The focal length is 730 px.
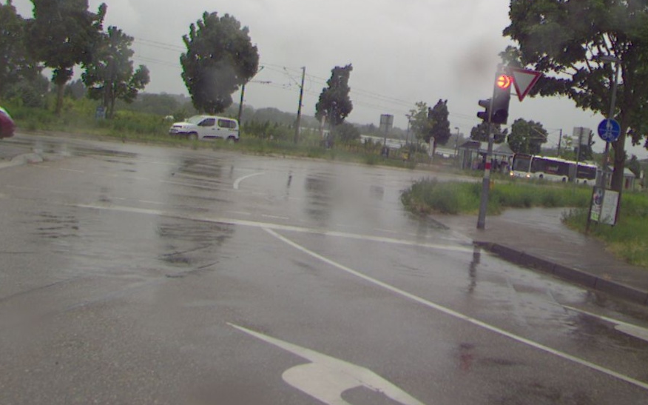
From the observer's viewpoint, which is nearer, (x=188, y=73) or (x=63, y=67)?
(x=63, y=67)

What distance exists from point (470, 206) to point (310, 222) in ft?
25.9

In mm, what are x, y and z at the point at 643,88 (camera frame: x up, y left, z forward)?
(3379, -9886, 21499)

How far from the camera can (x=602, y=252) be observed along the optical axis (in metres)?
14.5

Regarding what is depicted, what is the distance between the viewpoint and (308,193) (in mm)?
19982

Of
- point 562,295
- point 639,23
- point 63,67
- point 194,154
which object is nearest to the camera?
point 562,295

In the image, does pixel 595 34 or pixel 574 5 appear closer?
pixel 574 5

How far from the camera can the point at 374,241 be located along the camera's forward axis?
12.5 m

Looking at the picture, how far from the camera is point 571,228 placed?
2007 centimetres

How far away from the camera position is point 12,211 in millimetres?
10401

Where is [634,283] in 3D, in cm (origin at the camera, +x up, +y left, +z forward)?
(-114, -454, 1036)

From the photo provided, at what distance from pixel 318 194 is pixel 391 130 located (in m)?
46.6

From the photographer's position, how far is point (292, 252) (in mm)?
9949

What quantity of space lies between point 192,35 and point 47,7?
11.0 m

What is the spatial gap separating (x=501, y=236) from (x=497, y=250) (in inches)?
89.3

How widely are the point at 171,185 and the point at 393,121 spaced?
50.3 m

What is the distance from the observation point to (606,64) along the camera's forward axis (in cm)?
2179

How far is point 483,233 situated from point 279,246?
265 inches

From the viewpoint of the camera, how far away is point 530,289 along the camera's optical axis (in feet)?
31.7

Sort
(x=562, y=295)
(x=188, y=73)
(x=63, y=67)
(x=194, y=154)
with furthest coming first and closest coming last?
(x=188, y=73) > (x=63, y=67) > (x=194, y=154) > (x=562, y=295)

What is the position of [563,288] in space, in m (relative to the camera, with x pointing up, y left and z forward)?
(-1.17, -3.39, 10.11)

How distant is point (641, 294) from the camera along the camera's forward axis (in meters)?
9.81
